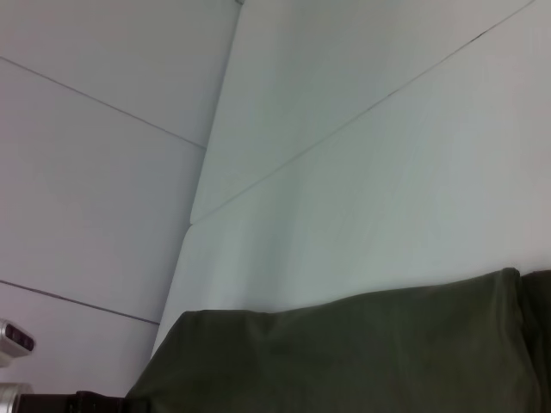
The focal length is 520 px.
Q1. From the camera, how far is the spot at (179, 50)?
A1. 1225 mm

Q2. What distance separates the spot at (199, 246) from the camera?
A2. 982 mm

Q3. Give me the depth of the spot at (76, 80).
A3. 1085 mm

Q4. distance from camera to the spot at (244, 56)?
A4. 1168 mm

Q5. Out of the spot at (385, 130) and the spot at (352, 99), which is closer in?
A5. The spot at (385, 130)

Q6. From the camera, how far is the spot at (299, 291)?
A6. 609 mm

Q7. I'm wondering how far the spot at (385, 130) is from the spot at (244, 56).
A7. 677 mm

Q8. Can you estimate how far the spot at (299, 291) is from the spot at (199, 246)?
A8. 412 mm

